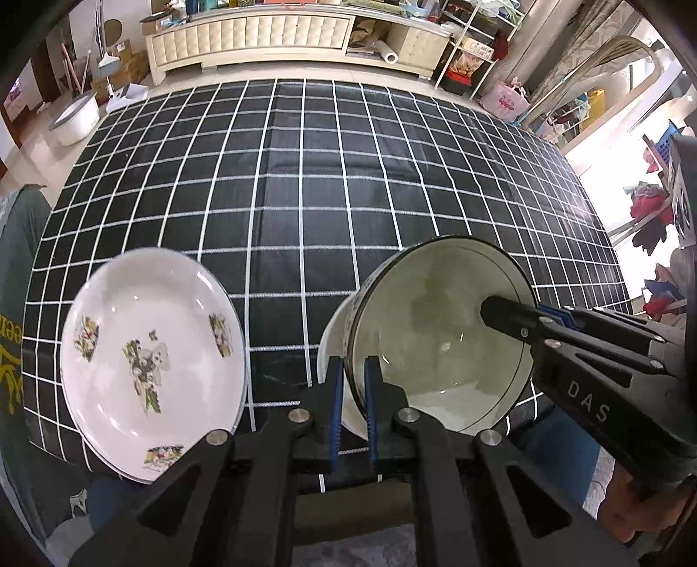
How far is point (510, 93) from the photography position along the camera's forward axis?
3.748 feet

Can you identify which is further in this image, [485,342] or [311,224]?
[311,224]

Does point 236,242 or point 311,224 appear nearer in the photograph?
point 236,242

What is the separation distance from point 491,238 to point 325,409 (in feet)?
1.039

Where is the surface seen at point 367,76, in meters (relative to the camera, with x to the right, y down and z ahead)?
(0.082, -1.232, 1.157)

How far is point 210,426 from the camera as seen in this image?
0.166 metres

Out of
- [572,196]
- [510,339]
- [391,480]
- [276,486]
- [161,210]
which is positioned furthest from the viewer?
[572,196]

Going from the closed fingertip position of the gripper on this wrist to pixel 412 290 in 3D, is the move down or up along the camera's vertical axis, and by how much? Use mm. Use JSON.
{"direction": "up", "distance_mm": 36}

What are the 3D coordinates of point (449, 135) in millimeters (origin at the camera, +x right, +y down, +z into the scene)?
(163, -264, 374)

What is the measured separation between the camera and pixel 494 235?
31.4 cm

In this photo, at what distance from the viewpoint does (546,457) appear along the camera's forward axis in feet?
0.633

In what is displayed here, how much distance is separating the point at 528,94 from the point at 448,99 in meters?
0.706

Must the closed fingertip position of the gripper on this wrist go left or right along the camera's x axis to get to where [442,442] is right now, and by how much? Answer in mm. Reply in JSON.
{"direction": "right", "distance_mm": 25}

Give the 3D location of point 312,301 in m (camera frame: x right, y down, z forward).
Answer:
(-0.036, 0.008, 0.234)

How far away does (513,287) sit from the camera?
124 mm

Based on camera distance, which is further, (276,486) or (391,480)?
(391,480)

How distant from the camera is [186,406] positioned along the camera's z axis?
6.41 inches

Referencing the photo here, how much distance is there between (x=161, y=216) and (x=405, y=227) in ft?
0.889

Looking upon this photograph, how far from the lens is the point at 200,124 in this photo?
27.8 centimetres

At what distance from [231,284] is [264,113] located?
264 mm

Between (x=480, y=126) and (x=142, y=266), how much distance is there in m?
0.594

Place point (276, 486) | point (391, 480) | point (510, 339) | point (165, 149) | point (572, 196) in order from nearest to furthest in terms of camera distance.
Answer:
point (276, 486) → point (510, 339) → point (391, 480) → point (165, 149) → point (572, 196)

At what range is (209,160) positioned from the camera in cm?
26.0

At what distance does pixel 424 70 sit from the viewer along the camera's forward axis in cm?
121.5

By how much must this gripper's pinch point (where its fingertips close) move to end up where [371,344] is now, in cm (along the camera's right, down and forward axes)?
(1.0, -0.8, 0.5)

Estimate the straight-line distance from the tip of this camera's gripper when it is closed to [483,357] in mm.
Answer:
78

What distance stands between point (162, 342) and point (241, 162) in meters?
0.216
